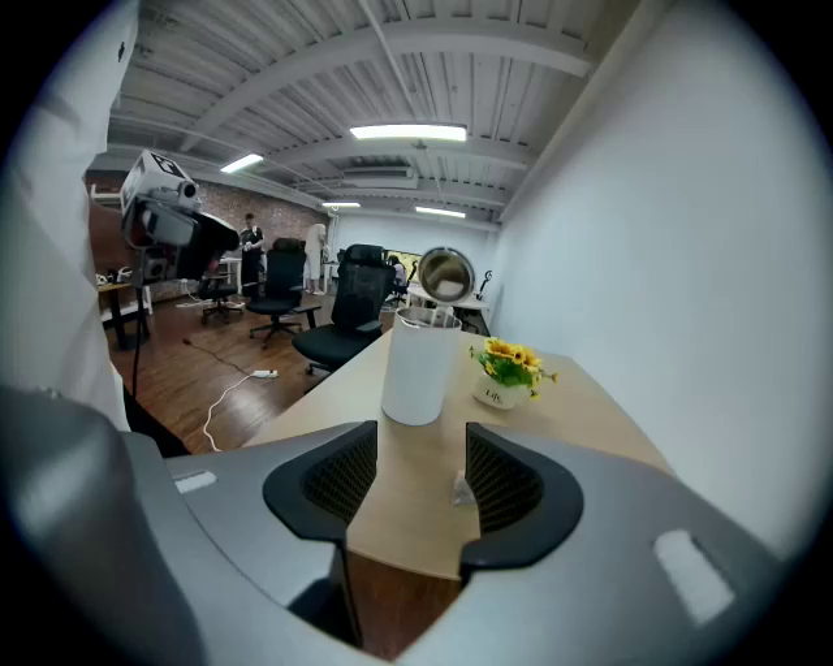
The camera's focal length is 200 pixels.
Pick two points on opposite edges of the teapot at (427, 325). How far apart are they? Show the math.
Real size: about 36.7 cm
Endpoints: (403, 422), (448, 247)
Apparent size = sqrt((448 - 403)^2 + (422 - 247)^2) = 181 px
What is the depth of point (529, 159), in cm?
195.4
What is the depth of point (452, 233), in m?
4.934
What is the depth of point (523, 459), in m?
0.064
